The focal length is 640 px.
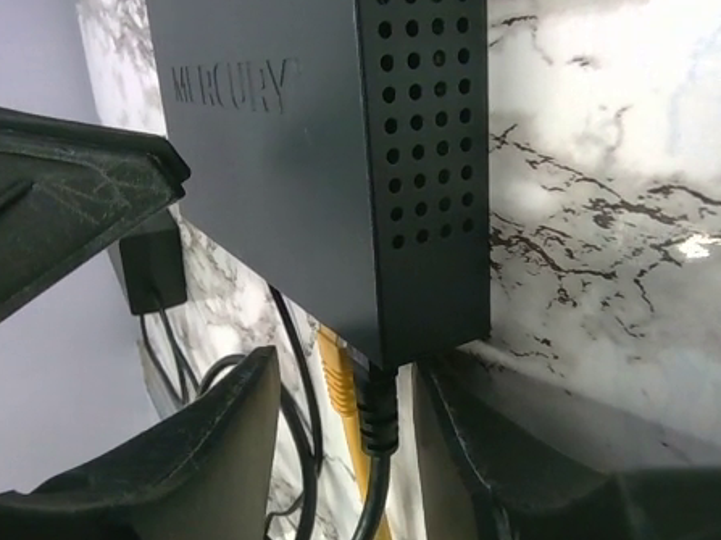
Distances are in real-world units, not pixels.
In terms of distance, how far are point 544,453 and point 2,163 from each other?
0.143m

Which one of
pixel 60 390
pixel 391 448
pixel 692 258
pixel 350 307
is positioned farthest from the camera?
pixel 60 390

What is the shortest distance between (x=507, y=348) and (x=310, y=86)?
0.204 feet

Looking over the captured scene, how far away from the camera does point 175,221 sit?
0.395 meters

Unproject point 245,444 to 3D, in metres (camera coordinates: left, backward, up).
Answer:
(0.019, -0.106, -0.029)

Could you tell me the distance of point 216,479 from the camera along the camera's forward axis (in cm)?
8.8

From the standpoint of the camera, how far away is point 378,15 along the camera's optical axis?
0.098 m

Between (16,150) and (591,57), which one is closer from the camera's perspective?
(591,57)

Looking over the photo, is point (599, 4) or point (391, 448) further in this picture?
point (391, 448)

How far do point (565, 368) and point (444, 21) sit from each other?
0.203 ft

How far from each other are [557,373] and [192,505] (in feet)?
0.217

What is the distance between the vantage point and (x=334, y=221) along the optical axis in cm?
12.0

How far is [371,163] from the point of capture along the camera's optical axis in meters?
0.104

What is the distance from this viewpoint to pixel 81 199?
15.9cm

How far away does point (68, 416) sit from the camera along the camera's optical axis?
756 millimetres

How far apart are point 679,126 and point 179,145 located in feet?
0.577

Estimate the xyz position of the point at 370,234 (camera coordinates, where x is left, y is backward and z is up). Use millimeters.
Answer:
(-2, -108, 6)

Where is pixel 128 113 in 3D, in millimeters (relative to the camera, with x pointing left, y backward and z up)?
(171, -469, 115)

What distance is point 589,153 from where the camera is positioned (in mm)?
95

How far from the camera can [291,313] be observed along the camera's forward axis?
0.233 meters

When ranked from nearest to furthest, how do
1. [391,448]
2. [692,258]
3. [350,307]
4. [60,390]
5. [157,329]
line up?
[692,258], [350,307], [391,448], [157,329], [60,390]

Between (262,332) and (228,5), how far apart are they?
0.513 ft

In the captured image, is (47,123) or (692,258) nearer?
(692,258)
